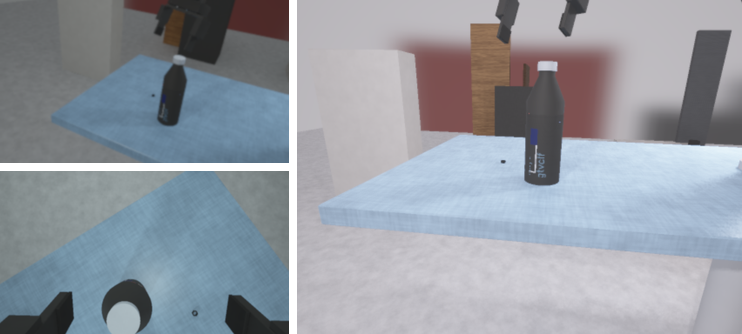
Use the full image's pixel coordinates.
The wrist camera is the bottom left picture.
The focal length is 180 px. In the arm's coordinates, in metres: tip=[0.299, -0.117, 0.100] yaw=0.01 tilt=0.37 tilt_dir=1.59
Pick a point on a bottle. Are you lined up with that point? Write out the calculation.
Bottle: at (125, 311)
Where the gripper would land: (144, 293)
Gap right in the picture: about -0.019 m
Gap up in the picture: about -0.012 m
Picture right, in the arm's axes = (cos(yaw), sin(yaw)) = (cos(0.01), sin(0.01)) = (1.000, 0.010)
Picture up, in the arm's axes = (-sin(yaw), cos(yaw)) = (-0.010, 1.000)
Move = gap right * picture right + gap up * picture up = -0.019 * (1.000, 0.010) + (-0.012) * (-0.010, 1.000) = (-0.019, -0.012) m
New position = tip + move = (0.299, -0.117) + (-0.019, -0.012) = (0.280, -0.129) m
Distance to move = sqrt((-0.019)^2 + (-0.012)^2) = 0.022 m
Lined up (within 0.02 m)? 0.022 >= 0.02, so no
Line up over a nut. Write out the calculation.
Nut: at (196, 314)
Where the gripper would land: (144, 293)
Gap right in the picture: about 0.104 m
Gap up in the picture: about -0.051 m
Picture right, in the arm's axes = (cos(yaw), sin(yaw)) = (cos(0.01), sin(0.01)) = (1.000, 0.010)
Picture up, in the arm's axes = (-sin(yaw), cos(yaw)) = (-0.010, 1.000)
Move = gap right * picture right + gap up * picture up = 0.104 * (1.000, 0.010) + (-0.051) * (-0.010, 1.000) = (0.105, -0.050) m
New position = tip + move = (0.299, -0.117) + (0.105, -0.050) = (0.404, -0.167) m
Distance to move = sqrt(0.105^2 + (-0.050)^2) = 0.116 m
Already lined up (within 0.02 m)? 0.116 >= 0.02, so no
